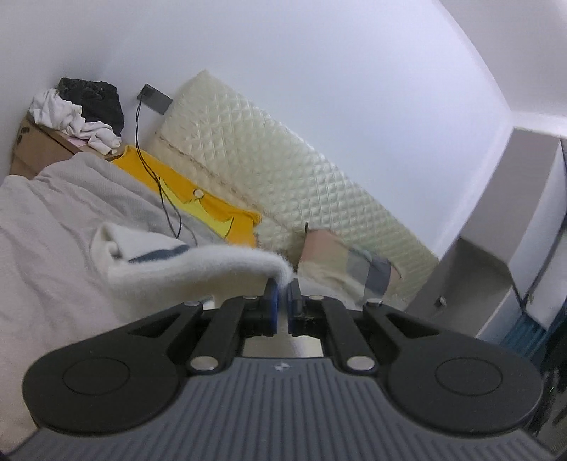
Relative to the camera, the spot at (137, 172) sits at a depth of 29.9 in.
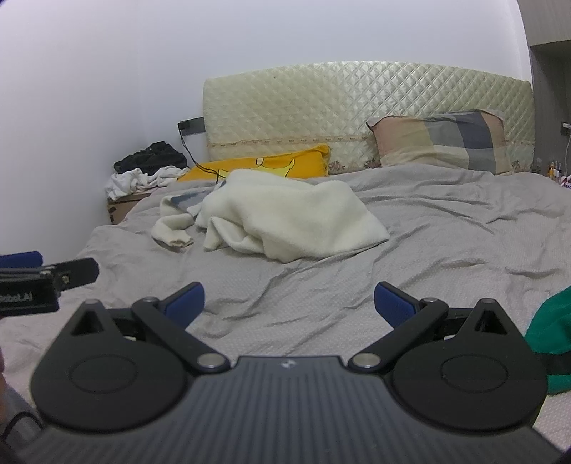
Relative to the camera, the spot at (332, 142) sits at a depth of 45.4 in.
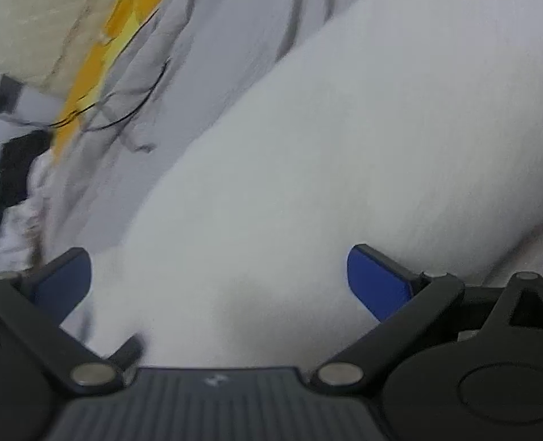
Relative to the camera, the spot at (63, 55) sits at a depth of 40.1 in.
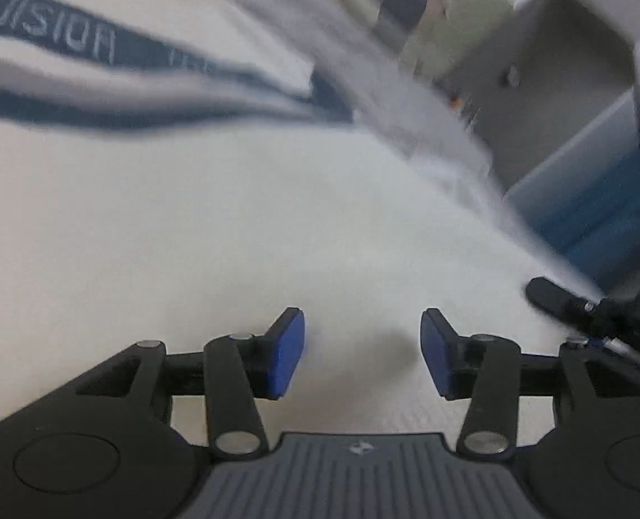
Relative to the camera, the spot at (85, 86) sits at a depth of 10.2 in.
